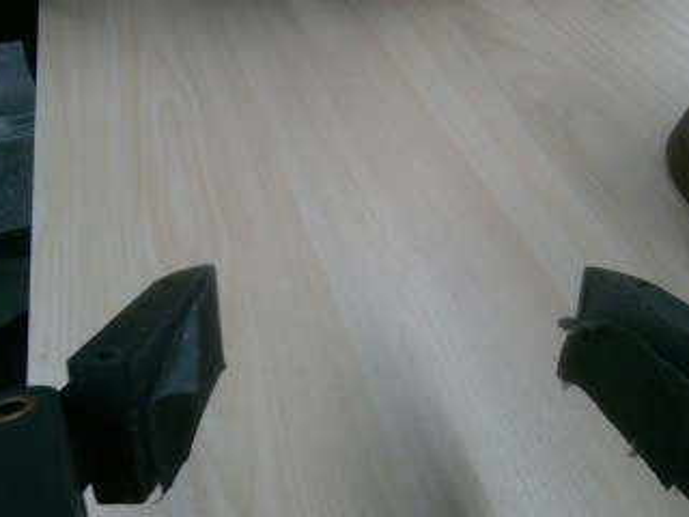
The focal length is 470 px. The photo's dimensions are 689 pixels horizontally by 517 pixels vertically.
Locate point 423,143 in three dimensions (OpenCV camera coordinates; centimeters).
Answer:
(3.8, -5.5, 22.3)

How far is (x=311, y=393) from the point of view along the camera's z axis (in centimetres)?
15.6

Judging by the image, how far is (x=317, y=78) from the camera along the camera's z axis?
9.95 inches

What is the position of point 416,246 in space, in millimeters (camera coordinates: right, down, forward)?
(29, -5, 189)

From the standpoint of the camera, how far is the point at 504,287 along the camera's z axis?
0.18 m

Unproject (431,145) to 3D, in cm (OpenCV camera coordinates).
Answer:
(4.1, -5.4, 22.1)

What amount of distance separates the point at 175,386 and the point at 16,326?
10.32 inches

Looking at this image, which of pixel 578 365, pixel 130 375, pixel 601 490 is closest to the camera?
pixel 130 375

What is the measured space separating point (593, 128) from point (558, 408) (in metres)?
0.14

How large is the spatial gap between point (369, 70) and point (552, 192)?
12.0cm

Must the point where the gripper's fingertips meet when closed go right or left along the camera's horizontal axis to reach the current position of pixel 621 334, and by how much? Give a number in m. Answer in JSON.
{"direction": "right", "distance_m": 0.037}

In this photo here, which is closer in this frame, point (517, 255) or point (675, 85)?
point (517, 255)

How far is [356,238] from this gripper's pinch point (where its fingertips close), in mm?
82

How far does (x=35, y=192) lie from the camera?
8.33 inches

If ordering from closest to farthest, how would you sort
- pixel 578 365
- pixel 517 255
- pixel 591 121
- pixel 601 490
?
pixel 578 365
pixel 601 490
pixel 517 255
pixel 591 121

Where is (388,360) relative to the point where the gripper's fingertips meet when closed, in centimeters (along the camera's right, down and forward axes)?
(0.5, 2.9, 5.0)

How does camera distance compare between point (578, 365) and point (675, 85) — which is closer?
point (578, 365)

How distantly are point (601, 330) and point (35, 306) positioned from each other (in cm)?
18.9

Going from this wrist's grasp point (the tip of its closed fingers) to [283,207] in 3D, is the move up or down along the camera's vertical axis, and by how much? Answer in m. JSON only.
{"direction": "up", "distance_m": 0.028}

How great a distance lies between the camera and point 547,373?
0.16 metres

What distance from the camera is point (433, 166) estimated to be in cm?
21.3

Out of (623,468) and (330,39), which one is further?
(330,39)

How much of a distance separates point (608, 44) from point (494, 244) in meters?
0.17

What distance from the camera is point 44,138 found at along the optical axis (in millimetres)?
232

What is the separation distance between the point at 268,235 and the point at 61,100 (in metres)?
0.15

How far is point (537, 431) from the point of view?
0.15 metres

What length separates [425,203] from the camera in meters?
0.20
